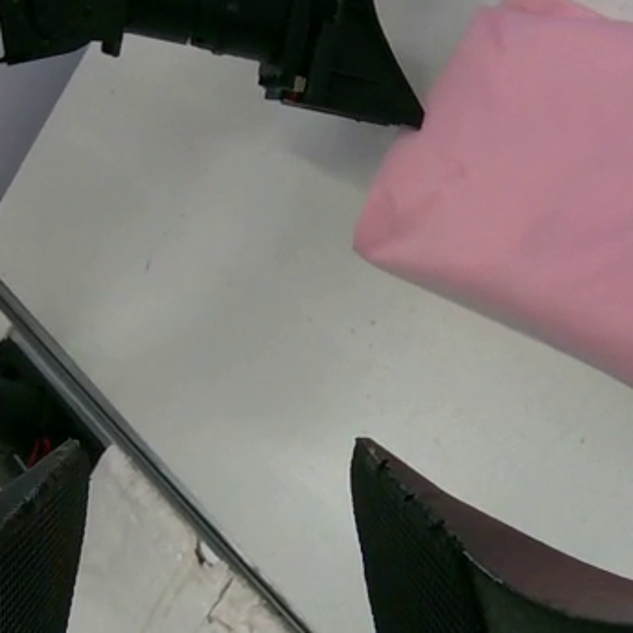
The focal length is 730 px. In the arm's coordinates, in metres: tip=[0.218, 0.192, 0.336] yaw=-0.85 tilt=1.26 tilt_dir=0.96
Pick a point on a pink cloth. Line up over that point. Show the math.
Pink cloth: at (595, 188)
Spot straight below the gripper: (577, 522)
Offset right in the picture ≈ 0.041 m
Offset up in the picture ≈ 0.180 m
Picture right, in the arm's axes = (cos(yaw), sin(yaw)) = (cos(-0.85), sin(-0.85)) = (0.660, -0.751)
Picture up, in the arm's axes = (-sin(yaw), cos(yaw)) = (0.751, 0.660)
Move = offset right * picture right + offset up * picture up = 0.041 * (0.660, -0.751) + 0.180 * (0.751, 0.660) = (0.162, 0.088) m
Target = tip + move = (0.218, 0.192) + (0.162, 0.088) = (0.380, 0.280) m
Distance to move = sqrt(0.162^2 + 0.088^2) = 0.184 m
Already lined up (within 0.02 m)? 0.184 >= 0.02, so no
